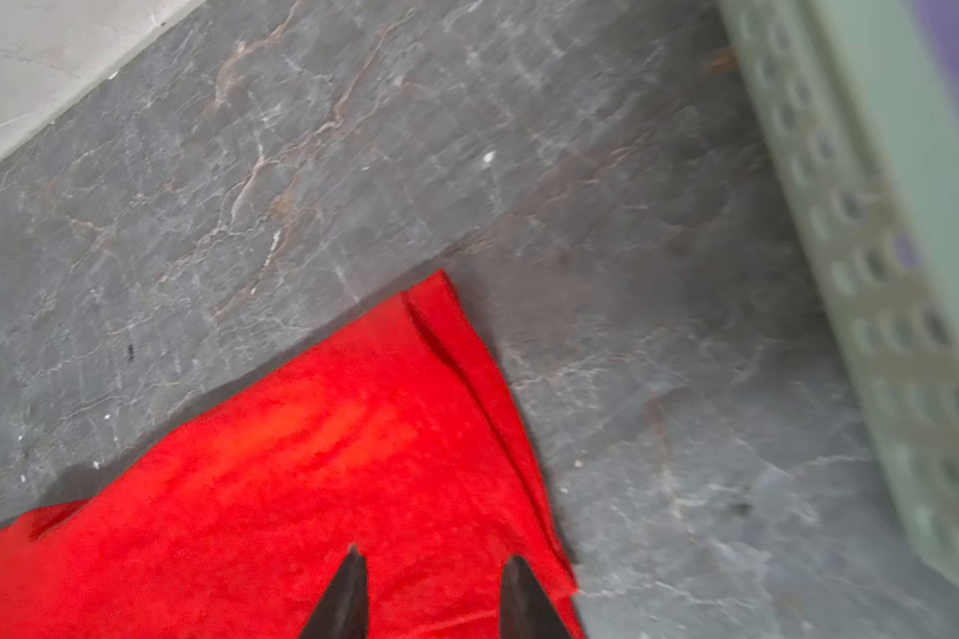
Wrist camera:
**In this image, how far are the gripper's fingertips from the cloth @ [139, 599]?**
~21.3 centimetres

